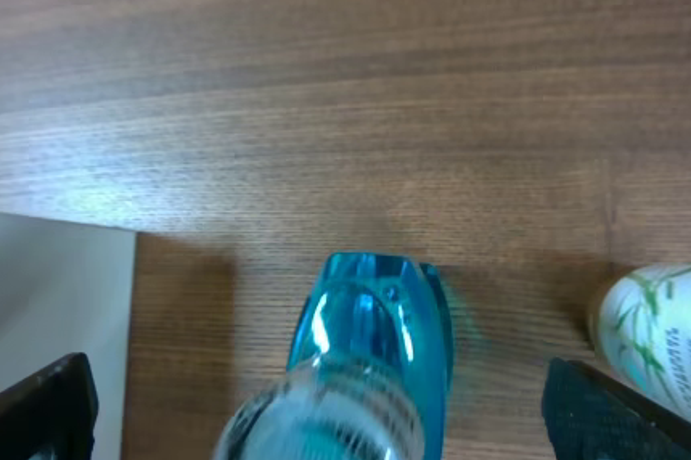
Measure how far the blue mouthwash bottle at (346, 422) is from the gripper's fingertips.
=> 14 mm
